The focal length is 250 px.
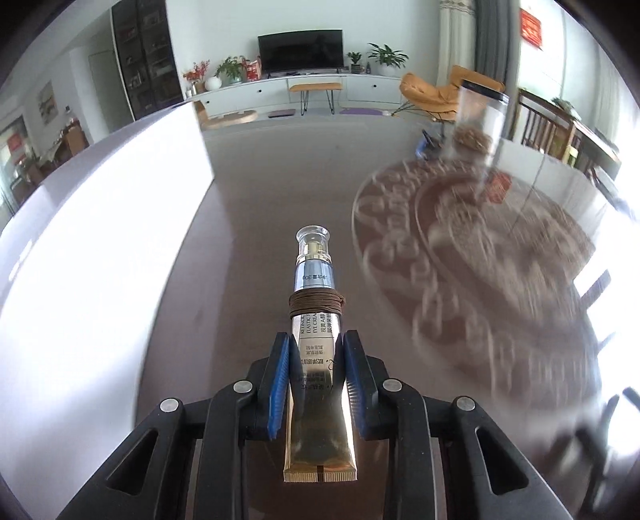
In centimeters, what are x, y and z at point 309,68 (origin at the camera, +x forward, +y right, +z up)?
(197.5, -4.6, 227.8)

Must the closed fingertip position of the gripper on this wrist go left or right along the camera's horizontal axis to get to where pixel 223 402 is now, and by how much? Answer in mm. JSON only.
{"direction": "left", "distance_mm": 27}

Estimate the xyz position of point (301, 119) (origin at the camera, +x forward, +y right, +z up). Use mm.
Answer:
(359, -22, 270)

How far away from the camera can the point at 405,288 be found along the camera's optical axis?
0.449 ft

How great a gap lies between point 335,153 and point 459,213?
150mm

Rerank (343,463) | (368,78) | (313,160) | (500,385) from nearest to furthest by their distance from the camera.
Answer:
(343,463), (500,385), (313,160), (368,78)

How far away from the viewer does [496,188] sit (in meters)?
0.212

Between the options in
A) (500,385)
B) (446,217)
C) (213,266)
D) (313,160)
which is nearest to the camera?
(500,385)

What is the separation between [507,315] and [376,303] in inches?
3.48

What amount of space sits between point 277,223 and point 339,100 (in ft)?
8.794

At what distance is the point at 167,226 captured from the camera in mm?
148

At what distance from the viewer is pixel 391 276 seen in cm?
14.3

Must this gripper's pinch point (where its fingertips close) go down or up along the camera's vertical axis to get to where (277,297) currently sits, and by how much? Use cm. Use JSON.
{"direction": "up", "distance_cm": 2.3}

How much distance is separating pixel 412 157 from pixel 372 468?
0.967 ft

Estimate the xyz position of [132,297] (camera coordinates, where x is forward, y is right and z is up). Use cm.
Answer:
(10.9, -10.0, -1.1)

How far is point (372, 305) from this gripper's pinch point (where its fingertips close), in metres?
0.037

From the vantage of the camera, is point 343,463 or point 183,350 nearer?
point 343,463

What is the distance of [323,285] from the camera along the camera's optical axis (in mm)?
122

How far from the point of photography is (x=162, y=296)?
0.465 feet

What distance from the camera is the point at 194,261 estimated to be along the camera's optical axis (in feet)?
0.526

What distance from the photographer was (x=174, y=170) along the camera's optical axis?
150mm

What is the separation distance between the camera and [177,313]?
0.134m

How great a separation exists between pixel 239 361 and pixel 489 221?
222 millimetres

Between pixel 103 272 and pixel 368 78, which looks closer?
pixel 103 272

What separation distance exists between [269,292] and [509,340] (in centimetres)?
14.8

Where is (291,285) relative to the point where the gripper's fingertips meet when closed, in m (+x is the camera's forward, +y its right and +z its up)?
(0.012, -0.013, 0.030)

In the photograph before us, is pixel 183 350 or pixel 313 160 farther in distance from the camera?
pixel 313 160
